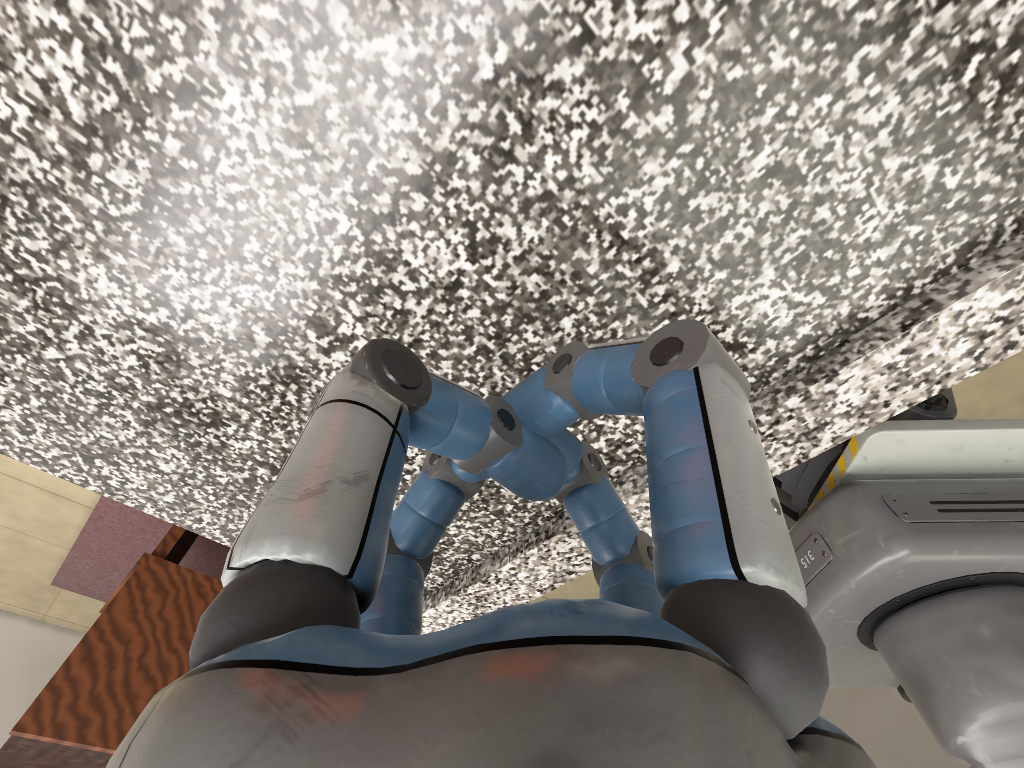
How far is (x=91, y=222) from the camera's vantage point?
25.0 centimetres

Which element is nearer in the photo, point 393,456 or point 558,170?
point 393,456

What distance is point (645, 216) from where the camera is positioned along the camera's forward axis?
9.68 inches

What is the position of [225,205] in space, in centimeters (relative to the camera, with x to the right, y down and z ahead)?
(-16.6, -10.4, 24.4)

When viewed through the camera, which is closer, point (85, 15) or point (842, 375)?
point (85, 15)

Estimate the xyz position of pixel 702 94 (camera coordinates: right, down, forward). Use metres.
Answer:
(0.096, -0.146, 0.211)

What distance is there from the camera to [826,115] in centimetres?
21.6

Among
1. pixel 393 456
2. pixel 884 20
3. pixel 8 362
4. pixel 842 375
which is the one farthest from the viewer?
pixel 8 362

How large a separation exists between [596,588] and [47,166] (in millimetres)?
2538

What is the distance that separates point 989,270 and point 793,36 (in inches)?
7.41

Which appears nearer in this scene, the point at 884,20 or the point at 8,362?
the point at 884,20

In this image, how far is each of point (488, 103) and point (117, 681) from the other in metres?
1.73

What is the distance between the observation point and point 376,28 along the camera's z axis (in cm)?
19.7

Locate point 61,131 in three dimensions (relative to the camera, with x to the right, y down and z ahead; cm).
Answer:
(-23.9, -13.4, 22.2)

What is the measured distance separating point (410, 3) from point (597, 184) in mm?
121

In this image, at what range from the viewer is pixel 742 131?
22.1 cm

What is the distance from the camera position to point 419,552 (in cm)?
10.8

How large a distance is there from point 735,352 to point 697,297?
0.186 ft

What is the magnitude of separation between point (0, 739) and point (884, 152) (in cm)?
408.9

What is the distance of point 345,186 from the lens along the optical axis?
237mm

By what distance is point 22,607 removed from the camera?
8.147 ft

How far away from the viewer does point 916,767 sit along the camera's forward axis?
2427 millimetres

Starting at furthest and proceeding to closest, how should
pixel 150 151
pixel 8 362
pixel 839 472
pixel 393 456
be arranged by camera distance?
1. pixel 839 472
2. pixel 8 362
3. pixel 150 151
4. pixel 393 456
